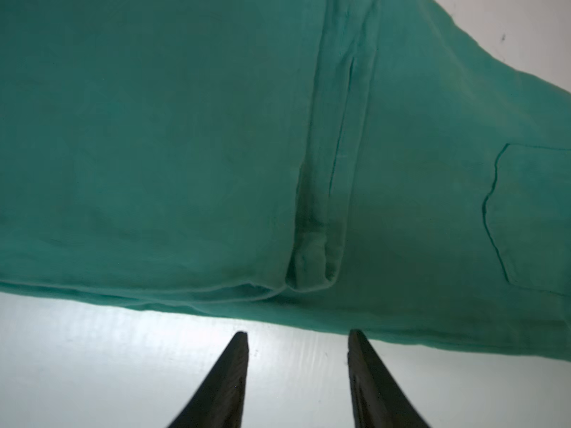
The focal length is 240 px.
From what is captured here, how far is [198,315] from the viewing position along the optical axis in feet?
0.547

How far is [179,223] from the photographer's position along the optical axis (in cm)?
14.4

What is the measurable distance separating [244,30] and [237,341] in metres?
0.168

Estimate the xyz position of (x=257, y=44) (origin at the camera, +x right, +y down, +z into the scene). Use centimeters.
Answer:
(-1.8, -10.3, 15.4)

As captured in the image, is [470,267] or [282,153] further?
[470,267]

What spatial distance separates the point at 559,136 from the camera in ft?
0.614

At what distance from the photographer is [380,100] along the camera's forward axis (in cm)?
17.6

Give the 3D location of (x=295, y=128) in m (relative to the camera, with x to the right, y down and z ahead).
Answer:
(0.007, -0.053, 0.158)

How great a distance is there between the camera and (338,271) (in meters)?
0.172

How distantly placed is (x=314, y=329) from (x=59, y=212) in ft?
0.552

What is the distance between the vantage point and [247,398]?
6.81 inches

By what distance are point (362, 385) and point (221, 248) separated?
10.4 centimetres

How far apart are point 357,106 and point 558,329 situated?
0.242 m

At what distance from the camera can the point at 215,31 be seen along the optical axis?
0.152 m

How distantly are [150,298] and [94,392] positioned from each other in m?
0.071

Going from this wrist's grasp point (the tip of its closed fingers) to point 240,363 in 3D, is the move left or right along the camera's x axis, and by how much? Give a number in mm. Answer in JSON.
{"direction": "left", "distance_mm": 18}

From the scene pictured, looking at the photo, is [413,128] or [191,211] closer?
[191,211]

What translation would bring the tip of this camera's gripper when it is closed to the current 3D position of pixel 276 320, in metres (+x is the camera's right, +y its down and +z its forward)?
(-0.009, 0.021, 0.073)

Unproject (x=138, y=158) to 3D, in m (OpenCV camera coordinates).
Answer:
(-0.083, -0.030, 0.140)

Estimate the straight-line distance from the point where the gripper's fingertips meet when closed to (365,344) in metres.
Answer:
0.029

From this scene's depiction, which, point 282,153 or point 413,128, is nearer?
point 282,153

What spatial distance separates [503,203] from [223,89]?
0.231 m

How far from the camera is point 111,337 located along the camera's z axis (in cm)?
15.7

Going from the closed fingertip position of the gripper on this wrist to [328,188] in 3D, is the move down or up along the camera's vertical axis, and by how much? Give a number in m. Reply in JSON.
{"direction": "up", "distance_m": 0.065}

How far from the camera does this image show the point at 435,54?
17.2 cm
